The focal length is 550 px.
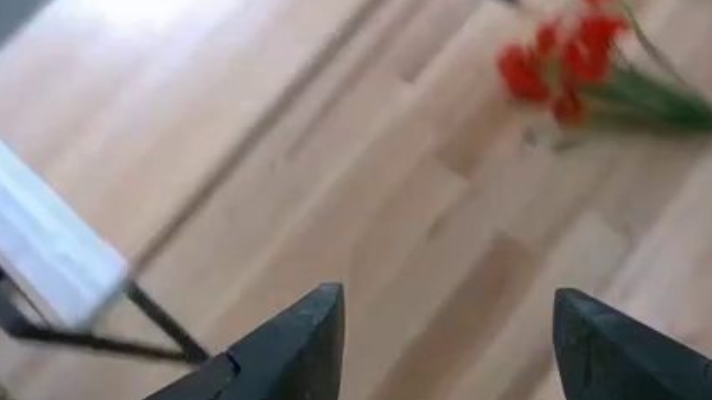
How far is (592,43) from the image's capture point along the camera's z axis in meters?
0.40

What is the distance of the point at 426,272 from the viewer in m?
0.41

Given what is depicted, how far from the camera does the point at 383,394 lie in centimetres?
38.0

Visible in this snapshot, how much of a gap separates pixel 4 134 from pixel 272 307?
206 mm

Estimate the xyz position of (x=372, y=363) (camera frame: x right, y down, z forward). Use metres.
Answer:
(0.012, 0.117, 0.390)

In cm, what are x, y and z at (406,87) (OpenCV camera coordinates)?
(4.4, -9.6, 47.0)

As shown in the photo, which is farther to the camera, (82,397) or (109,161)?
(82,397)

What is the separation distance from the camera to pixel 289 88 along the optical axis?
31.6 cm

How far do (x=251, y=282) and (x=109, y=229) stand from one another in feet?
0.49

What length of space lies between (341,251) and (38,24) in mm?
255

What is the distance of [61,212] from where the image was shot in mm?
320

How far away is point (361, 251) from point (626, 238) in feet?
0.64

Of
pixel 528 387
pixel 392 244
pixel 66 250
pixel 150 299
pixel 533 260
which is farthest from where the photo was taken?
pixel 150 299

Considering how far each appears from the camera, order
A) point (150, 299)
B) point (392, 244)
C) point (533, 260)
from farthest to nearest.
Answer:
1. point (150, 299)
2. point (392, 244)
3. point (533, 260)

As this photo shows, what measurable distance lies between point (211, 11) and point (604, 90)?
11.18 inches

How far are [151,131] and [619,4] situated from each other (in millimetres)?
380

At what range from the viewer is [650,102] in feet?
1.29

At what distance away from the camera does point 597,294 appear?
36.7cm

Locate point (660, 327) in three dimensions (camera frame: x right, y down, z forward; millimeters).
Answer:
(204, 86, 347)

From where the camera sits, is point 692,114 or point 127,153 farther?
point 692,114

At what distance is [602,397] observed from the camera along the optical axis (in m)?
0.08

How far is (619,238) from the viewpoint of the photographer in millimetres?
376
